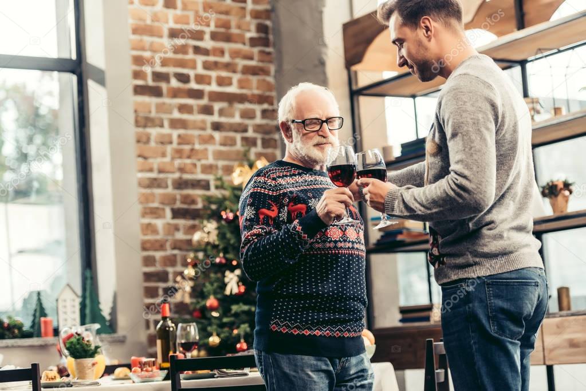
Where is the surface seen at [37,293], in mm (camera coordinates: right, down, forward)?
(-1555, 596, 4672)

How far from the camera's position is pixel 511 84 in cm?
169

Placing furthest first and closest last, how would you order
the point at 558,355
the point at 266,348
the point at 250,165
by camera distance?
the point at 250,165
the point at 558,355
the point at 266,348

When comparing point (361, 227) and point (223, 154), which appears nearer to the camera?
point (361, 227)

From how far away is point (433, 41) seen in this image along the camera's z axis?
1687 millimetres

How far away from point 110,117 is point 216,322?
1.52 m

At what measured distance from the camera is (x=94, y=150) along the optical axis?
4926 millimetres

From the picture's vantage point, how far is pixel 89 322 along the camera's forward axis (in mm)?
4664

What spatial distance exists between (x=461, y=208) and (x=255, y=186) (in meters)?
0.66

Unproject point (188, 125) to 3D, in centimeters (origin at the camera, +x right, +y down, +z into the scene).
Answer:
(-70, -46, 511)

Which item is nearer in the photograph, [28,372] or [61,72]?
[28,372]

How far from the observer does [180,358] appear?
7.70ft

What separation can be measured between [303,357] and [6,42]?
3833mm

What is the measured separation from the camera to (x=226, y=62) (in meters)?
5.31

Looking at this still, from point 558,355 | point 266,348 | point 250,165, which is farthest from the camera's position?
point 250,165

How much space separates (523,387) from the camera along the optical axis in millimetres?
1627

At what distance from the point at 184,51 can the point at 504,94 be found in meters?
3.82

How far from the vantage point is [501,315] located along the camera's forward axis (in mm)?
1542

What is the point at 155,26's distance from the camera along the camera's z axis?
200 inches

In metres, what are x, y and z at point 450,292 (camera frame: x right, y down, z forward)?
(0.33, 0.21, 1.62)

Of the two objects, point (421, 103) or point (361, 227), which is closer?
point (361, 227)

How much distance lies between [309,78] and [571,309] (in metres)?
2.22

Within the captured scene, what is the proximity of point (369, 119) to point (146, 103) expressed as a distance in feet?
4.76
